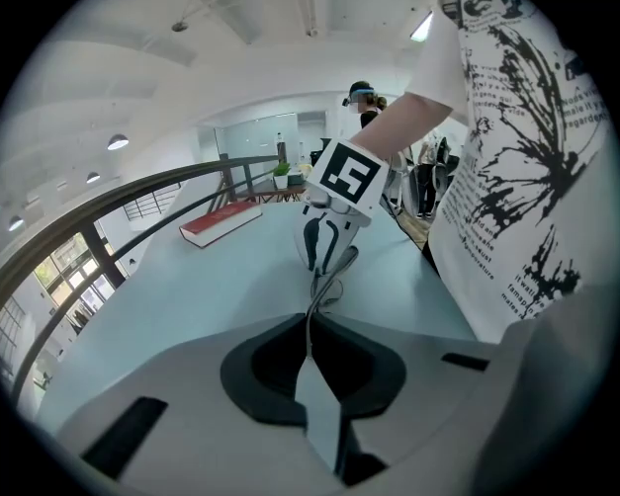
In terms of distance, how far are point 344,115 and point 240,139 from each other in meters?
3.54

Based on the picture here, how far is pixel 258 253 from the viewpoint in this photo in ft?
1.19

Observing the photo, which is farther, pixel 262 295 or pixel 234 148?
pixel 234 148

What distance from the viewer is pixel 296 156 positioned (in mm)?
4548

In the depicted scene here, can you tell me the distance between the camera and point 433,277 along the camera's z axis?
0.808 ft

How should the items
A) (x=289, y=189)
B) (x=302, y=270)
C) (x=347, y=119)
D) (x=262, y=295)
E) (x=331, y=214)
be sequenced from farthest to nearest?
1. (x=347, y=119)
2. (x=289, y=189)
3. (x=302, y=270)
4. (x=262, y=295)
5. (x=331, y=214)

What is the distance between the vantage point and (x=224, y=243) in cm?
41.4

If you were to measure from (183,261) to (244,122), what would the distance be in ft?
18.72

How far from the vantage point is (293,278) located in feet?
0.94

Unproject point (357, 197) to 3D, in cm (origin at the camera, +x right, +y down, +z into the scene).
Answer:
(5.4, -5.8, 16.1)

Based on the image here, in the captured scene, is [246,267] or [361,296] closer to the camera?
[361,296]

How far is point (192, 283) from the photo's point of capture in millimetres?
279

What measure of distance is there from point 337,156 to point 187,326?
0.34 meters

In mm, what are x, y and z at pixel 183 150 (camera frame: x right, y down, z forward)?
(-3518, -2678, 2881)

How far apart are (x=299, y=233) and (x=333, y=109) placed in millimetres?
4774

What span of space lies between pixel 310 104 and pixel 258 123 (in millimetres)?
1871

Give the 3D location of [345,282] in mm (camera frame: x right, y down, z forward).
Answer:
(65, 63, 267)

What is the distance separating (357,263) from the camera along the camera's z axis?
307mm

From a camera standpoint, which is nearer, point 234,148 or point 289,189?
point 289,189

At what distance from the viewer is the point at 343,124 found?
272.6cm

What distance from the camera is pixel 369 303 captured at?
222 mm

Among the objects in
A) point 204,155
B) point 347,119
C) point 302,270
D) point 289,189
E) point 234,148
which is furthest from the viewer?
point 234,148

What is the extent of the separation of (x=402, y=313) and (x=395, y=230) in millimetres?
287
